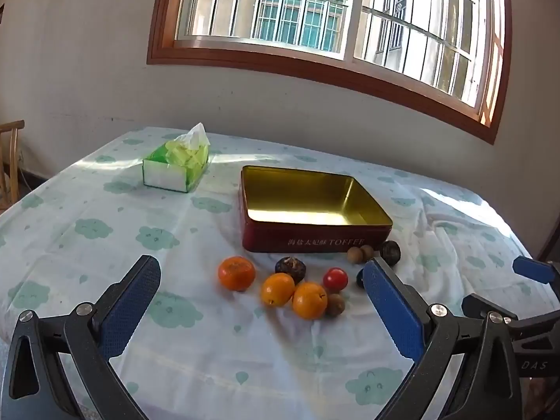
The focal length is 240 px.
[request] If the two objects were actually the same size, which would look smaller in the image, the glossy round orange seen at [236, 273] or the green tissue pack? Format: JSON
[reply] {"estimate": "the green tissue pack"}
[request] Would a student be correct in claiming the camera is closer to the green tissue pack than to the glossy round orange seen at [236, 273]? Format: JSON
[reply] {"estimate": "no"}
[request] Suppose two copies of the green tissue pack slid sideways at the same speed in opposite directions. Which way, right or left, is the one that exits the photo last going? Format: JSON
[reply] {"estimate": "right"}
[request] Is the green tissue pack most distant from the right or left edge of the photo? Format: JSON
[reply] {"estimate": "right"}
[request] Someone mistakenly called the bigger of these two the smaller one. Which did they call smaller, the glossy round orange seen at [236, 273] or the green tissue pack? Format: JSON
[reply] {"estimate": "the green tissue pack"}
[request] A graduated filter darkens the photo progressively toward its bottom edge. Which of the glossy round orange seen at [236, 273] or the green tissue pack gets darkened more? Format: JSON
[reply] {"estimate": "the glossy round orange"}
